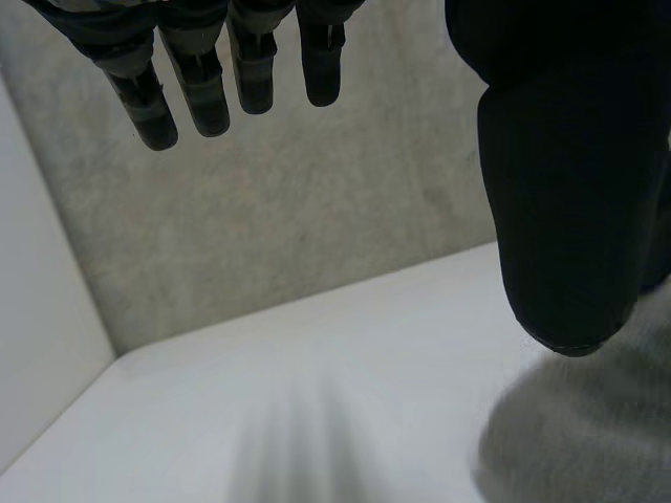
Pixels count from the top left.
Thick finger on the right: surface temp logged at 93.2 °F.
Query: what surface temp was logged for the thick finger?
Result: 93.2 °F
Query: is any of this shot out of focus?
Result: Yes, parts are blurry
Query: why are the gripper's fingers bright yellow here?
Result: They aren't yellow, the fingers are black.
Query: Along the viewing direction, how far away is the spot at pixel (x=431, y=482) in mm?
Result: about 248 mm
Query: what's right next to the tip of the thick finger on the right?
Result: A soft, fuzzy grey thing is next to the thick finger's tip.
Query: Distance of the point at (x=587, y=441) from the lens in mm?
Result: about 243 mm
